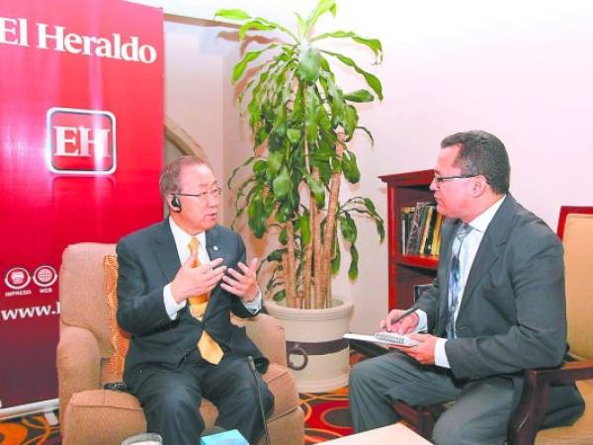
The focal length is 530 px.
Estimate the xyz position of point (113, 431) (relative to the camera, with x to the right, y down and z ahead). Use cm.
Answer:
(-59, 67, 170)

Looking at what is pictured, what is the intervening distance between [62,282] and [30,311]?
0.66m

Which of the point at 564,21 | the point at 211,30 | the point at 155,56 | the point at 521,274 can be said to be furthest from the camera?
the point at 211,30

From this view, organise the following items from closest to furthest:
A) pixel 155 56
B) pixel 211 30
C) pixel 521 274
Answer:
1. pixel 521 274
2. pixel 155 56
3. pixel 211 30

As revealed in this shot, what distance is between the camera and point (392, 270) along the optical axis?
2.81 m

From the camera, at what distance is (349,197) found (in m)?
3.81

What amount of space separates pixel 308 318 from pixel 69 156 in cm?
157

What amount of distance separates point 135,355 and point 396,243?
149 cm

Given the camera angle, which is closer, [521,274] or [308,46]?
[521,274]

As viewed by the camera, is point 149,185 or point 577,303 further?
point 149,185

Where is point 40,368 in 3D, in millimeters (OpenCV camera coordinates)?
(-1346, 765, 2777)

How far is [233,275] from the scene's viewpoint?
6.18 ft

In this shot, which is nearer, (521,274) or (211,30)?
(521,274)

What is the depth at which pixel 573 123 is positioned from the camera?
228 centimetres

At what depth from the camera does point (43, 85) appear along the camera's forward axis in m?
2.65

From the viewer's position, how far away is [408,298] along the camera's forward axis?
112 inches

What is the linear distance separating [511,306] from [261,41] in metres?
3.75

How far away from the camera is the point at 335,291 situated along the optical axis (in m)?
3.99

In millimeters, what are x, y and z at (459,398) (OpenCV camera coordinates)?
(572, 617, 1861)

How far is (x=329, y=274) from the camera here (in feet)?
10.5

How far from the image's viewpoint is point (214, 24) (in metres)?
4.60

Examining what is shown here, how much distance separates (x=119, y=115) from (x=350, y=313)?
5.76 ft

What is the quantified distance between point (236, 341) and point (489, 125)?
66.3 inches
